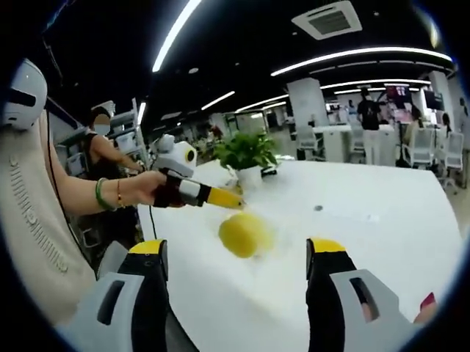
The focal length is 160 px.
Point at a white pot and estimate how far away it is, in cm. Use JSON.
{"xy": [250, 180], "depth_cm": 87.0}
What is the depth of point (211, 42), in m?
2.125
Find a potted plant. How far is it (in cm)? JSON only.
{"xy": [247, 153], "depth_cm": 81.4}
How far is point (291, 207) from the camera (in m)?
0.614
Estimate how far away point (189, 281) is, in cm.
35.3
